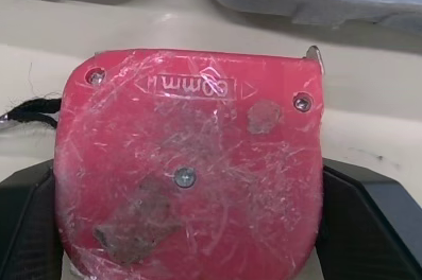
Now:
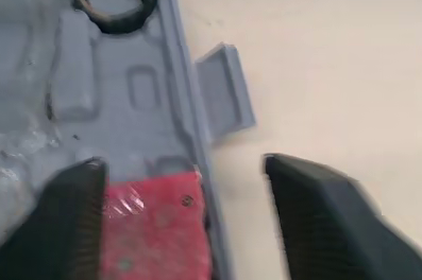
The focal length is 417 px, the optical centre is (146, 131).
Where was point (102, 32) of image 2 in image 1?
out of view
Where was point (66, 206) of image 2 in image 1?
on the gripper
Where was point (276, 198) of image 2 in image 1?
on the gripper
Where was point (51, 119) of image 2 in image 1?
out of view
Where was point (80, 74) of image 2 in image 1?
out of view
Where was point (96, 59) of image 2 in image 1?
out of view
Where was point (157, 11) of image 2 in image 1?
out of view
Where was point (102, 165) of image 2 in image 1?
on the gripper
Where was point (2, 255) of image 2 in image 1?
on the gripper
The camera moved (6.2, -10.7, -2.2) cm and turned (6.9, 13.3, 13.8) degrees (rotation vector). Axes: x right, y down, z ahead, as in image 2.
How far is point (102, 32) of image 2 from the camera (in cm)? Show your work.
Match in image 1: out of view, so can't triangulate
Depth by eye ≈ 21.9 cm
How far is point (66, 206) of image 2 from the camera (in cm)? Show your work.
Match in image 1: it moves with the camera, so can't triangulate
Depth by eye ≈ 7.1 cm
